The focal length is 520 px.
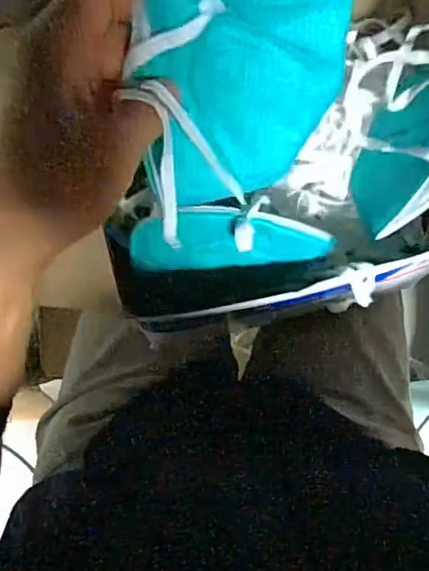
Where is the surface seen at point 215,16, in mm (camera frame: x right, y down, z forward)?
(3, -120, 274)

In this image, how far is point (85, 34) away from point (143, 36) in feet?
0.086

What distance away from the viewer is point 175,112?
0.953 feet

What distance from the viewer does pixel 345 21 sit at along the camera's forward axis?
0.280 m

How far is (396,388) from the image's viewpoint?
49.3cm

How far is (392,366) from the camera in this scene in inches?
19.65

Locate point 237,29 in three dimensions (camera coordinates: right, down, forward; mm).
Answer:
(13, -117, 278)

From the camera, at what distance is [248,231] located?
1.034 ft

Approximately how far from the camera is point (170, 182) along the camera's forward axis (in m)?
0.303

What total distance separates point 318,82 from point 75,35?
0.390 ft

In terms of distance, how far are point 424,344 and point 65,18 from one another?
0.889 m

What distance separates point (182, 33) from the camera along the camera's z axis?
0.913ft

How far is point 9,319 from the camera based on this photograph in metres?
0.268

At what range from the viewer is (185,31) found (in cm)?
27.8

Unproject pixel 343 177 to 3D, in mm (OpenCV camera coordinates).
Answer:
(100, -78, 412)
